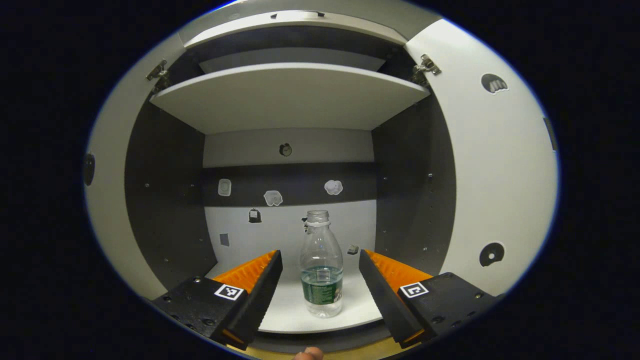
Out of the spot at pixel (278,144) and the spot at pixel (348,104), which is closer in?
The spot at pixel (348,104).
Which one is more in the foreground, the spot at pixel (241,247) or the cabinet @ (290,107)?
The cabinet @ (290,107).
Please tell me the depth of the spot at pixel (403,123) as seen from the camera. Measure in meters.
0.277 metres.
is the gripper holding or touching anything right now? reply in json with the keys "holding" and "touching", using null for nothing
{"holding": null, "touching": null}
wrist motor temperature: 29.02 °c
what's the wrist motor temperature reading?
29.02 °c
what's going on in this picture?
an open gripper with black and orange fingers is facing a clear plastic bottle with a green label inside an open cabinet with stickers on its surfaces.
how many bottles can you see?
there's just one bottle.
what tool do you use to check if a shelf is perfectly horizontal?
a spirit level
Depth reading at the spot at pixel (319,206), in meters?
0.376 metres.
